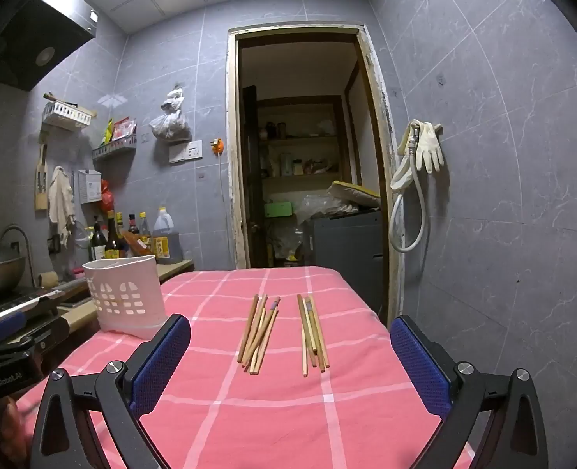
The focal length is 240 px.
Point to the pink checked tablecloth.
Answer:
[290, 407]

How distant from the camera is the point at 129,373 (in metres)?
0.058

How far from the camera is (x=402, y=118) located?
0.967 meters

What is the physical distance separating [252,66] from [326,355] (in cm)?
220.2

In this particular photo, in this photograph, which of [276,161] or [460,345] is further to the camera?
[276,161]

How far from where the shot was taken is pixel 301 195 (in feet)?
7.736

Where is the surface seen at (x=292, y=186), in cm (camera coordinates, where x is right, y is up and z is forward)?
(3.5, 47.8, 234.2)

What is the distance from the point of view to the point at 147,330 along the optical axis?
320 millimetres

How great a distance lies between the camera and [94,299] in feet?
1.075

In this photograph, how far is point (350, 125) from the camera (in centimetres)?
207.7

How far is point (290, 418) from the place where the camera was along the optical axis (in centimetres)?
16.3

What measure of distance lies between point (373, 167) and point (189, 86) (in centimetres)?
134.5

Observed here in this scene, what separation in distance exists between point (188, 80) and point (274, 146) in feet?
4.481

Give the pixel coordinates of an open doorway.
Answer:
(309, 173)

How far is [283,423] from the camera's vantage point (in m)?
0.157

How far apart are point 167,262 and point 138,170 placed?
51.3 cm

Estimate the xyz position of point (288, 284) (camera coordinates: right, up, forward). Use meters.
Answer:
(-0.001, -0.116, 0.556)

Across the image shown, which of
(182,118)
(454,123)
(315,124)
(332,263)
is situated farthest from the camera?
(315,124)

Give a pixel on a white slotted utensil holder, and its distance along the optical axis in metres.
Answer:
(124, 294), 0.312 metres

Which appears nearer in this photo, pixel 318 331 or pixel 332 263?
pixel 318 331
